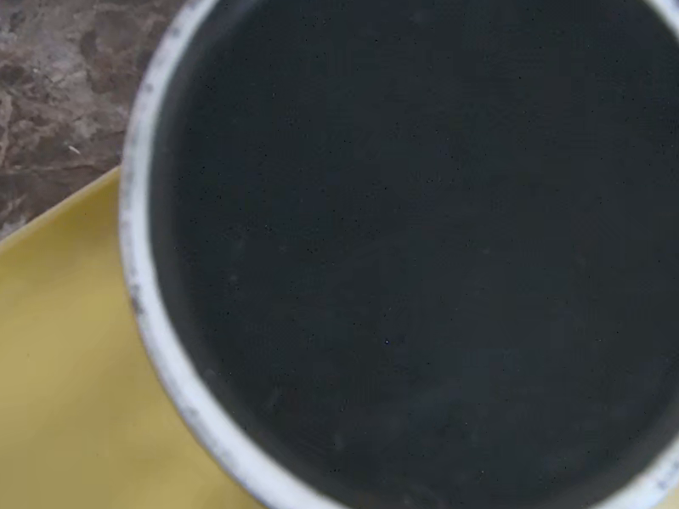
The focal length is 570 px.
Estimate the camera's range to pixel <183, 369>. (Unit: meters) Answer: I'd estimate 0.06 meters.
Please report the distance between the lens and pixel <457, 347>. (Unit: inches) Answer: Pixel <457, 347> sits about 3 inches away.
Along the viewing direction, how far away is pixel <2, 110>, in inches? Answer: That's 7 inches.
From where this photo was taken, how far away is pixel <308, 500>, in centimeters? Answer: Somewhere near 6 centimeters.
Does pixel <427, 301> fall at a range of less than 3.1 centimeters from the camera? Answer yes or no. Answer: no
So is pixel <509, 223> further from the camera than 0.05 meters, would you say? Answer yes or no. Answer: yes
